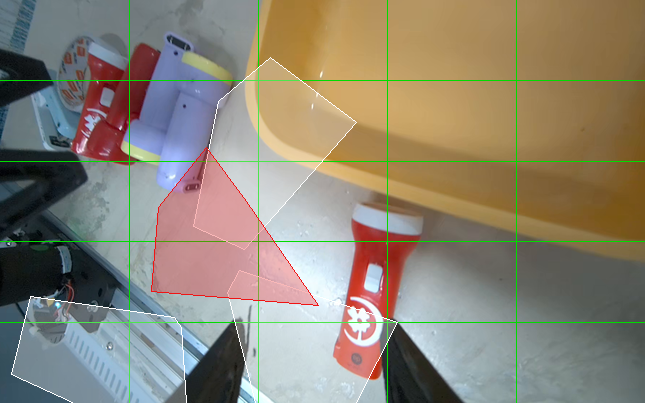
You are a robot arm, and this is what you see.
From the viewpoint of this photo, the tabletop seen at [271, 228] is 9.3 inches away.
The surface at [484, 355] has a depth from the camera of 7.2 inches.
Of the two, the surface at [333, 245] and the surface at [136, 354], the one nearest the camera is the surface at [333, 245].
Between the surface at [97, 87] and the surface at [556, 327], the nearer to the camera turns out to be the surface at [556, 327].
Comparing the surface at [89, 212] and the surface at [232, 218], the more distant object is the surface at [89, 212].
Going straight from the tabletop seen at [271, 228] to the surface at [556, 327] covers 8.8 inches.
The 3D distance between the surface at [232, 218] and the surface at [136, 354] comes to 7.9 inches.
